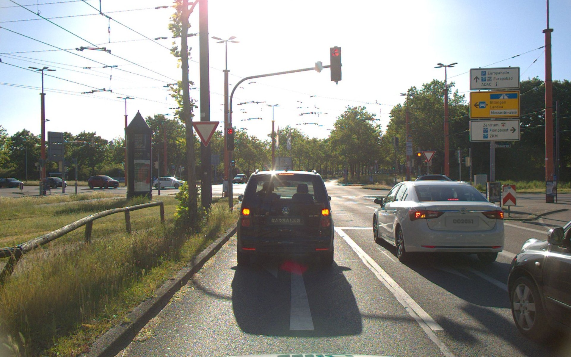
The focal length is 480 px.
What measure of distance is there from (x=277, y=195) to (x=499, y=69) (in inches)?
662

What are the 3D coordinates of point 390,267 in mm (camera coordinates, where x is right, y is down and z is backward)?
(1728, 1507, -8300)

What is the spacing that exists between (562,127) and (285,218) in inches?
2552

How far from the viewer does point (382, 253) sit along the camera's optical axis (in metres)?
9.65

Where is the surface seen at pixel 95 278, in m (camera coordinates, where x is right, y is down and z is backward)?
(-2.42, 1.22, -5.94)

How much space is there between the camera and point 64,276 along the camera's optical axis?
5202mm

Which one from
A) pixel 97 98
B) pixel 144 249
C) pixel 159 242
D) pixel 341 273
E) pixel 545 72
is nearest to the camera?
pixel 144 249

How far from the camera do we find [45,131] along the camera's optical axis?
165ft

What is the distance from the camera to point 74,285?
17.6ft

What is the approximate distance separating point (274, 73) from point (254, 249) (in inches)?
425

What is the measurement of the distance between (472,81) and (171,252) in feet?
60.7

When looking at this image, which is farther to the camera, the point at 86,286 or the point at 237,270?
the point at 237,270

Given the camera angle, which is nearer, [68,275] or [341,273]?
[68,275]

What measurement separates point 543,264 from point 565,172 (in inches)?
2814

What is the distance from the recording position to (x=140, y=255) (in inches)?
294

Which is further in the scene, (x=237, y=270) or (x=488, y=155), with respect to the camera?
(x=488, y=155)

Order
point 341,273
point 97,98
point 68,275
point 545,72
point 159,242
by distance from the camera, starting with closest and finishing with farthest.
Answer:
point 68,275 < point 341,273 < point 159,242 < point 97,98 < point 545,72

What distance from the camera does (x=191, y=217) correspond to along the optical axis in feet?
40.4

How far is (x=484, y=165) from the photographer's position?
239 feet

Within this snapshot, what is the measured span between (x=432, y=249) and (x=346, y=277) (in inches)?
69.1

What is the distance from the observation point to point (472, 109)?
22.5 metres

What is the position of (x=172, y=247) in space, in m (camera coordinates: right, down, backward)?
(-2.20, 1.27, -8.97)

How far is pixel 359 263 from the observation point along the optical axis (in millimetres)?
8681
